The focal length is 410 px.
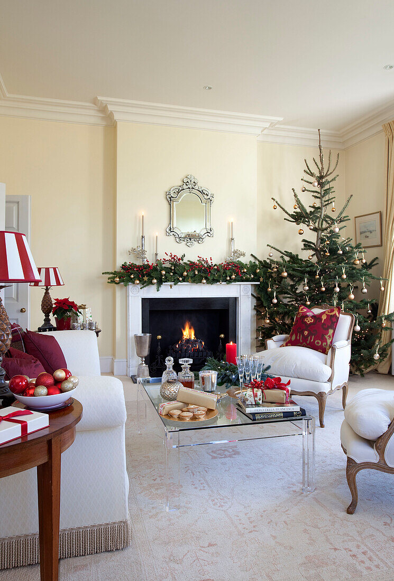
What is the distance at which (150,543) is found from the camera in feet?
5.47

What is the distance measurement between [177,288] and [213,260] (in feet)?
1.93

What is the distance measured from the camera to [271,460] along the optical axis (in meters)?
2.49

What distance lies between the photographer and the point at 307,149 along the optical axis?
221 inches

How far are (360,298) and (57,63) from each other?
4.39 meters

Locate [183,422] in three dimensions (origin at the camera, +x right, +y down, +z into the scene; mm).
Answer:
(-66, 656, 2027)

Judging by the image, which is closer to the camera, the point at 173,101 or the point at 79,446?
the point at 79,446

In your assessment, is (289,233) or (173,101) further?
(289,233)

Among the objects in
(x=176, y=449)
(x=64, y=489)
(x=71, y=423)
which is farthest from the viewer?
(x=176, y=449)

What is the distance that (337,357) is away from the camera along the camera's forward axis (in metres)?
3.29

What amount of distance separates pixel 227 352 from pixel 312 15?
2.79 metres

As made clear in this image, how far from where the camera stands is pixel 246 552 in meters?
1.62

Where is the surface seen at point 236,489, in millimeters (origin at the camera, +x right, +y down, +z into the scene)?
(205, 1041, 2133)

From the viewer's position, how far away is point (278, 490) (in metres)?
2.12

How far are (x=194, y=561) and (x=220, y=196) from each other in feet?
13.9

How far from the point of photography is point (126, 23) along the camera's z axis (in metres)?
3.31

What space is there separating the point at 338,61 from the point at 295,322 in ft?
8.20

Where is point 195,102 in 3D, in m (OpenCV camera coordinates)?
(-0.01, -2.17, 4.71)

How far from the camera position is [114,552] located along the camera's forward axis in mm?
1618

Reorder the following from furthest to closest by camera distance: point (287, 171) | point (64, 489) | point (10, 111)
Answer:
point (287, 171), point (10, 111), point (64, 489)

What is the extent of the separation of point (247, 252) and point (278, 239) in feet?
1.90

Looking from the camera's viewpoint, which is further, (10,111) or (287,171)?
(287,171)

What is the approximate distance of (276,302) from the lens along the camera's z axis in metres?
4.89
